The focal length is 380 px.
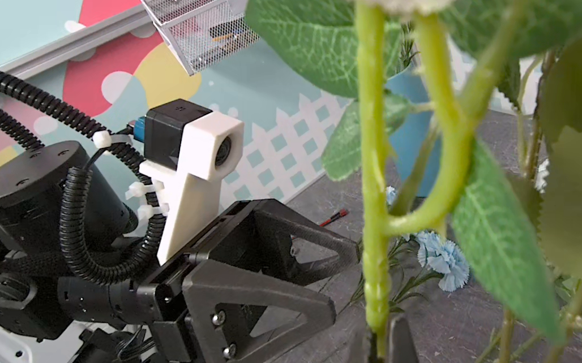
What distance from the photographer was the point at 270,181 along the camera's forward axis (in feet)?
2.929

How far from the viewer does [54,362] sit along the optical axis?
486 millimetres

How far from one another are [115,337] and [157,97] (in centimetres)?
38.8

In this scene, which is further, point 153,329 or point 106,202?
point 106,202

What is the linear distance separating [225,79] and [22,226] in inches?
21.80

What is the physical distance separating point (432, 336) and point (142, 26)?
0.650 meters

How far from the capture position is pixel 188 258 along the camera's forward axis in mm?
253

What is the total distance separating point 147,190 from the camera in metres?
0.266

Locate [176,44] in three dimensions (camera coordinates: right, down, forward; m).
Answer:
(-0.163, -0.194, 0.599)

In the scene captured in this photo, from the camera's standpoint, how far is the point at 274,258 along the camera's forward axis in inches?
11.51

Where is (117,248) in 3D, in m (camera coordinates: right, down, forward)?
(-0.109, 0.039, 0.288)

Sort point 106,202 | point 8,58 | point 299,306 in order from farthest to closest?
point 8,58 → point 106,202 → point 299,306

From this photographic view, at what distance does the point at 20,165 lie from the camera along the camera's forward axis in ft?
0.961

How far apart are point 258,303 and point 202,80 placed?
24.41 inches

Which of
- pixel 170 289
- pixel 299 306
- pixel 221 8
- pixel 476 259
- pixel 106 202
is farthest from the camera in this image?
pixel 221 8

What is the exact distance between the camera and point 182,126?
0.742ft

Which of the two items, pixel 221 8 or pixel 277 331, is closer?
pixel 277 331

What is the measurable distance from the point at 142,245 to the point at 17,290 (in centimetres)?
10.9

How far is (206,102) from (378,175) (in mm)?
750

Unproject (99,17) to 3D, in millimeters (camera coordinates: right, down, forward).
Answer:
(-304, -255, 685)

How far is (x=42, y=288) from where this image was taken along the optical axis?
1.054ft

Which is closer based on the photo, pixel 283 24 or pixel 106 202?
pixel 283 24

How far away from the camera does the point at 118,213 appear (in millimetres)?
290
